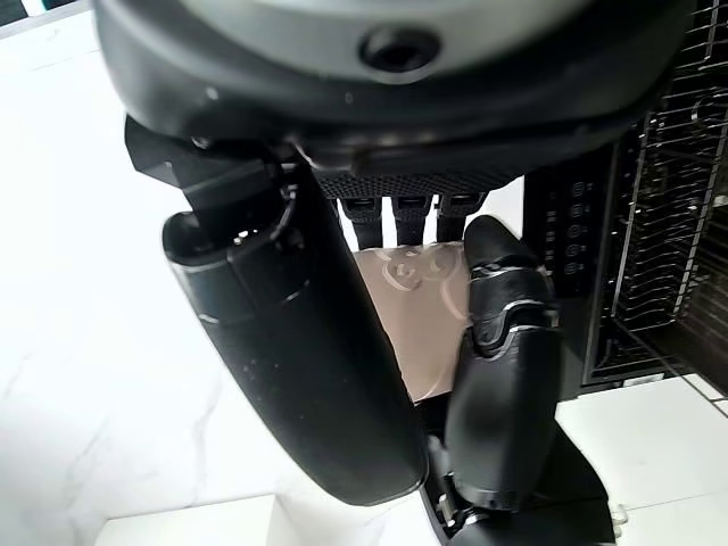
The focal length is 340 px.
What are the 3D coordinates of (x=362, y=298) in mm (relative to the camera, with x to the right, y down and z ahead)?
(0, 3, 80)

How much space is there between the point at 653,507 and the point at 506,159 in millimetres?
980

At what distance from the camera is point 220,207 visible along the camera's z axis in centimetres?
6.4

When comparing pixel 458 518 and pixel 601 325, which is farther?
pixel 601 325

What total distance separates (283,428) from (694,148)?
0.544 m

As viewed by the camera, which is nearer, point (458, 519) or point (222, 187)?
point (222, 187)

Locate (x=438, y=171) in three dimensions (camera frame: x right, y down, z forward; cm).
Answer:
(1.5, -2.2, 6.8)

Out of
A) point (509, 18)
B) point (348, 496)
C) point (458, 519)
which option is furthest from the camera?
point (458, 519)

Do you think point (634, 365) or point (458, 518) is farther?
point (634, 365)

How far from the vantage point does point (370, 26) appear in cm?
4.3

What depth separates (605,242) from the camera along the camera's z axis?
422 millimetres

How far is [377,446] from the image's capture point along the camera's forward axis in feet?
0.279

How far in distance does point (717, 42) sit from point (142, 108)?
21.19 inches

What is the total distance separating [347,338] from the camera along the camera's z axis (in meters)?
0.076

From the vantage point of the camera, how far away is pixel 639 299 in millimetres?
487

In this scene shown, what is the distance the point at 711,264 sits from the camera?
1.495 ft

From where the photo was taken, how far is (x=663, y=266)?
464 mm

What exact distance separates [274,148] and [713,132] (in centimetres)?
54.4

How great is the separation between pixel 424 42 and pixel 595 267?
19.02 inches

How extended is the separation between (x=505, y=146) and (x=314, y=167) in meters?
0.035

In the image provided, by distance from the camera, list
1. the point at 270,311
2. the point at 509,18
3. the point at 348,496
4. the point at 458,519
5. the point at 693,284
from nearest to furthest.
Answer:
the point at 509,18 → the point at 270,311 → the point at 348,496 → the point at 458,519 → the point at 693,284

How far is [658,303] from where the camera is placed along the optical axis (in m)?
0.492

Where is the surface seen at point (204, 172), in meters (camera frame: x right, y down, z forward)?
(-0.029, -0.020, 0.062)
